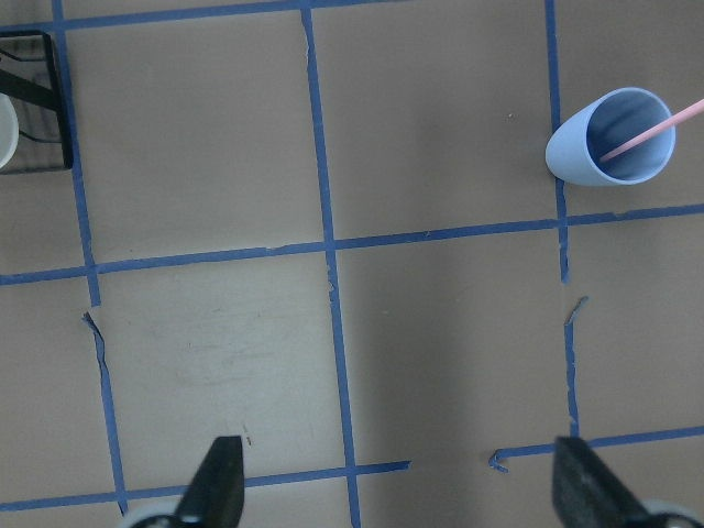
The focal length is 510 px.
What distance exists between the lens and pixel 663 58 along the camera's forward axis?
0.515 meters

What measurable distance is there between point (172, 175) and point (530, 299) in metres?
0.383

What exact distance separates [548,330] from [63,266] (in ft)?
1.626

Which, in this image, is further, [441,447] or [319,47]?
[441,447]

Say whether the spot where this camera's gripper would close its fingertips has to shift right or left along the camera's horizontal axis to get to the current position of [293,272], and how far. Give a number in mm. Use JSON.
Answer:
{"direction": "left", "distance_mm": 75}

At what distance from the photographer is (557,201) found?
521mm

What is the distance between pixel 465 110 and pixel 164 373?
1.324ft

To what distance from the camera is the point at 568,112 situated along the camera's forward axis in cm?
51.5

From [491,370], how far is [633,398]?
156 mm

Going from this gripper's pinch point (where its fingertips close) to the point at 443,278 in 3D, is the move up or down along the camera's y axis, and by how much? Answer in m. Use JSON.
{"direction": "up", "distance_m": 0.044}

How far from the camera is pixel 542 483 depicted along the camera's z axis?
1.779 ft

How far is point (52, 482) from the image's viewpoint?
20.59 inches

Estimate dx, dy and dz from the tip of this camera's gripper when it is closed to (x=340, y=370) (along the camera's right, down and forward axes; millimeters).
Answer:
(-27, 50, 365)

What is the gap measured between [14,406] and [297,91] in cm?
42.7

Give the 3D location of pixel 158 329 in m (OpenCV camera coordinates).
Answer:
(-0.198, 0.064, 0.515)

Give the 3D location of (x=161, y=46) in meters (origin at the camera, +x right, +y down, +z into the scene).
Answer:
(-0.188, -0.212, 0.493)

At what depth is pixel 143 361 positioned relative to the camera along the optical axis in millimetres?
517

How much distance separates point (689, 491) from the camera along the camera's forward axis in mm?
549

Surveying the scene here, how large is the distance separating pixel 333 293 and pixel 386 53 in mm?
243

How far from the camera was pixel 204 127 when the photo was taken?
0.501 meters

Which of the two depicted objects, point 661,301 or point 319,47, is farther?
point 661,301

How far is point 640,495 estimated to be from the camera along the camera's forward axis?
547mm

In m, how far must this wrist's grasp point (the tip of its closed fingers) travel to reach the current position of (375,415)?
0.383

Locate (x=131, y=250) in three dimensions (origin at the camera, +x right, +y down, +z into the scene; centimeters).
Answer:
(-22.2, -1.6, 50.8)

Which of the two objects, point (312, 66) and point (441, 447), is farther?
point (441, 447)
